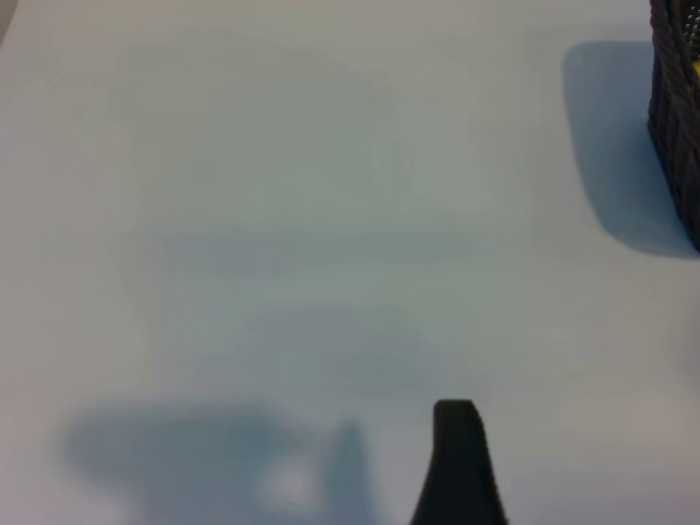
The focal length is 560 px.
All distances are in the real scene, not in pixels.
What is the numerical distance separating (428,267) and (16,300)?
0.208 m

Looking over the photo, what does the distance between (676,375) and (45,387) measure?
11.56 inches

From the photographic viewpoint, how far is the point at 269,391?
0.262m

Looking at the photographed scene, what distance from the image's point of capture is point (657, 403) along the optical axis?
26.1cm

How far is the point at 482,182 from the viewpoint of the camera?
32.3 centimetres

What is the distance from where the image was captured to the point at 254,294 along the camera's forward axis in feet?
0.940

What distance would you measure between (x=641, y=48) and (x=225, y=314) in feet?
1.057

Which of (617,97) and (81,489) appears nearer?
(81,489)

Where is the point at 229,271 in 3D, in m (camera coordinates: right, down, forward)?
(-0.066, 0.012, 0.293)

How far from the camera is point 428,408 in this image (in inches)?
10.18

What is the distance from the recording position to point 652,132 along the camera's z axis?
33.1cm

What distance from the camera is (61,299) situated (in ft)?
0.934

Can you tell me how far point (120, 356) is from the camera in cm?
27.0

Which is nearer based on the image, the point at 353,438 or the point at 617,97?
the point at 353,438

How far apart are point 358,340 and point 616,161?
0.188 metres

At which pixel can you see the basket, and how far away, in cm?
(678,121), 28.4 cm

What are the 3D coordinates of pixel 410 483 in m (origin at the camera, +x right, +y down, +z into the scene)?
(0.023, 0.101, 0.243)
